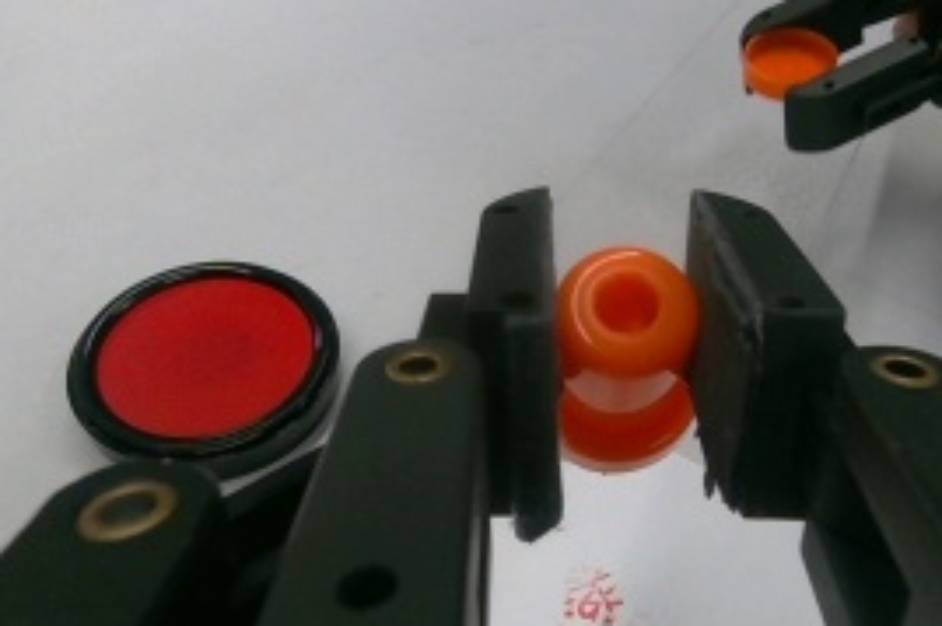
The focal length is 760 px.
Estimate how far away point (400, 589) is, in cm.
4.8
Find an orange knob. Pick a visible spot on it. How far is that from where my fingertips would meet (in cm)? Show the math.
Where the fingertips would meet: at (601, 296), depth ≈ 10.8 cm
Orange knob: at (625, 295), depth ≈ 9.6 cm
Forward = object depth - fingertip depth = 9.6 - 10.8 = -1.2 cm
Right of the fingertips ≈ 0.3 cm
Down from the fingertips ≈ 0.0 cm
Distance = √(forward² + right² + down²) = √((-1.2)² + 0.3² + 0.0²) = 1.2 cm
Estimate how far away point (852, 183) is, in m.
0.33
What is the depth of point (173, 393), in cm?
19.7
